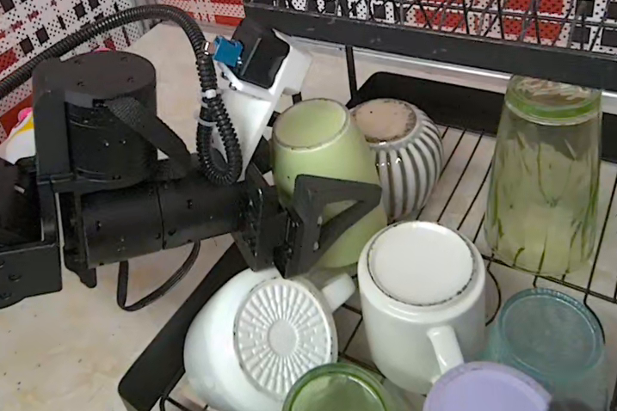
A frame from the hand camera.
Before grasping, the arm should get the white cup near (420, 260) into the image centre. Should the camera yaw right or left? right
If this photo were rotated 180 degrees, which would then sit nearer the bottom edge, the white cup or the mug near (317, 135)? the mug
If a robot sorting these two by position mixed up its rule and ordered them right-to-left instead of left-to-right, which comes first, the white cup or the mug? the white cup
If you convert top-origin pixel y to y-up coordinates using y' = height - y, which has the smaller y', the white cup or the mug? the white cup
